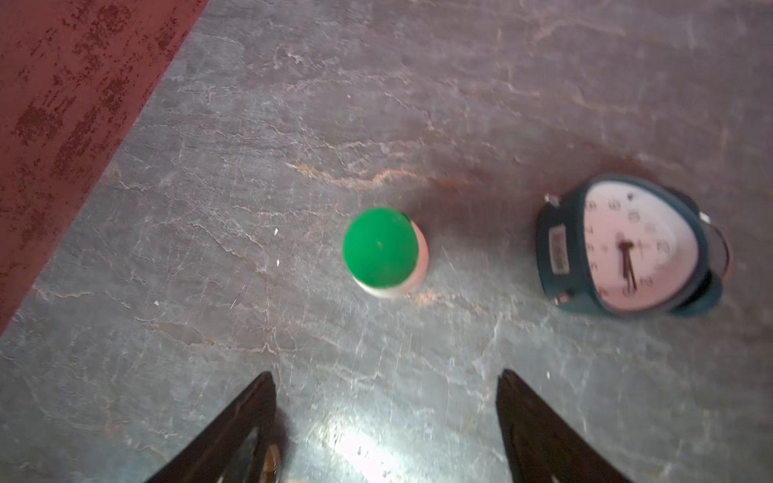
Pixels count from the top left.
[request] If I crop a thin strip at a time from the right side, which of the round dial or the green cap at x=379, y=238 stays in the picture longer?
[reply] The green cap.
[request] Seen from the camera, is the motion right or left when the hand shifts sideways from where the green cap at x=379, y=238 is to where the round dial is?
[reply] Right.
